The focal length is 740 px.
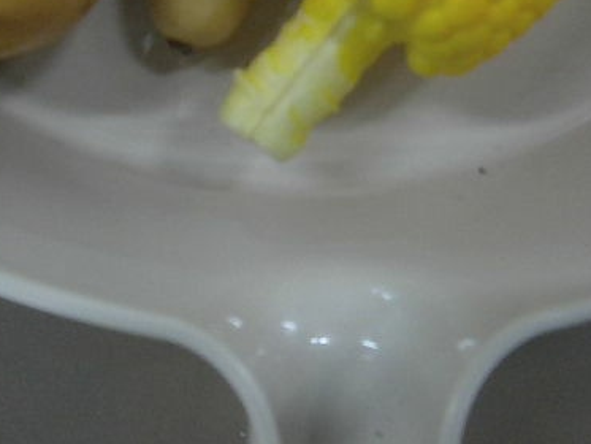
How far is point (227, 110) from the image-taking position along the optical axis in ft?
0.495

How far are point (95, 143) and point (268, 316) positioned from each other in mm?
57

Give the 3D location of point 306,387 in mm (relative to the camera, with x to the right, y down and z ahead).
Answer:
(2, 28, 125)

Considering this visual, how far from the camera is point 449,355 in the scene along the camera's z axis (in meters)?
0.120

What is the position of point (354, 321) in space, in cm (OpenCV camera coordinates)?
(1.0, 1.7, 12.9)

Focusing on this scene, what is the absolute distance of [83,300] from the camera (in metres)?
0.106

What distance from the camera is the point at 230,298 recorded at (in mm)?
126

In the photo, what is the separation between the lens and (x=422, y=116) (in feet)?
0.548

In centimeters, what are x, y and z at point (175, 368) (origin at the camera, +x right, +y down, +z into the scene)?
(-2.9, 3.5, 17.5)

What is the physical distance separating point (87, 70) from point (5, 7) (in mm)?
32

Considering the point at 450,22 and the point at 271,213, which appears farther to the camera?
the point at 271,213

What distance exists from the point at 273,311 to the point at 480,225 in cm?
4.7

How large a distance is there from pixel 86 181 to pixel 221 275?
0.037 m

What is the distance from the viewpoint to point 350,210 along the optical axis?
0.156 meters

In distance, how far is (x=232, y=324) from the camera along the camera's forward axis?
12.1 cm

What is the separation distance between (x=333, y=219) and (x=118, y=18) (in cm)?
6.1

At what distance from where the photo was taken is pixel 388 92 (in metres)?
0.165

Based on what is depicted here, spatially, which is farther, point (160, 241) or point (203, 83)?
point (203, 83)

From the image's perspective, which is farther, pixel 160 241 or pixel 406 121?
pixel 406 121

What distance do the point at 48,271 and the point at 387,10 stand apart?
0.237 ft

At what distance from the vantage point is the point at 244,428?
0.181 meters
